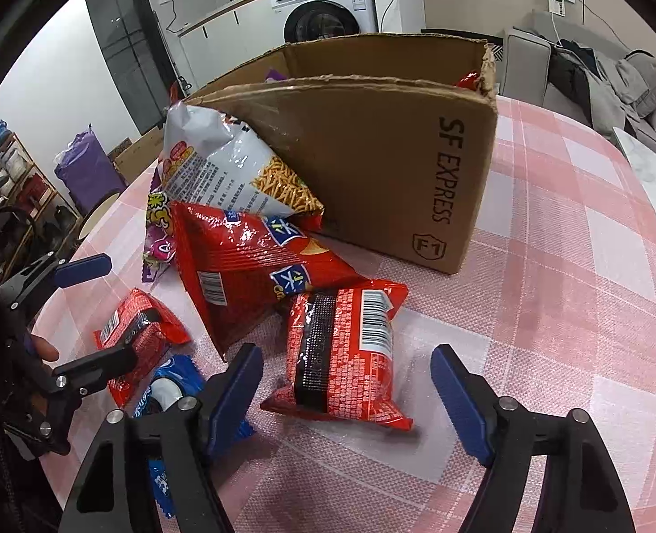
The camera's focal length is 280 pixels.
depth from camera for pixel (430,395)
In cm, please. 11.7 cm
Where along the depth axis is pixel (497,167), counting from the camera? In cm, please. 20.6 cm
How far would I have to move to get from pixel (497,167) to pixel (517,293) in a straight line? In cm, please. 13.5 cm
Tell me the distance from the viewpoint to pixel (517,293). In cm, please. 13.6 cm
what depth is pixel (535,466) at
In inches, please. 3.1 in
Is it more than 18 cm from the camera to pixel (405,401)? no
